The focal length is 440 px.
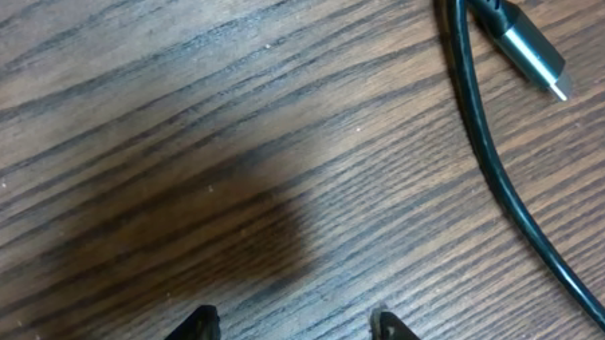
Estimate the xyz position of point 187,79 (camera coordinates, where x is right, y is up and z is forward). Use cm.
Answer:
(-2.8, 2.2, 10.5)

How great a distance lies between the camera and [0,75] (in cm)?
9.7

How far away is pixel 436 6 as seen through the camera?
0.116 m

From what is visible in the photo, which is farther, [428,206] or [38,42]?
[428,206]

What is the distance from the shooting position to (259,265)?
11.3cm

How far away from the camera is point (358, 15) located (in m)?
0.112

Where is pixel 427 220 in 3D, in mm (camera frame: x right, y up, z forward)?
(35, -14, 122)

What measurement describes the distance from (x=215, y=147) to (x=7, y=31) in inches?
2.06

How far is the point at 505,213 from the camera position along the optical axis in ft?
0.415

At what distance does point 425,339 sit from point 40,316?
0.102 metres

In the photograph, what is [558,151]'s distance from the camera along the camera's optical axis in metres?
0.128

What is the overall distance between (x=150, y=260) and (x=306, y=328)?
1.77 inches

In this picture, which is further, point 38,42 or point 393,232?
point 393,232

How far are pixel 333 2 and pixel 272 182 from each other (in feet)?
0.158

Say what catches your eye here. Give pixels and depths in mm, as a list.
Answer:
- silver plug [530, 56]: 116 mm

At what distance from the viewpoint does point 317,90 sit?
0.112 metres

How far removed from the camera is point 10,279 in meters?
0.101
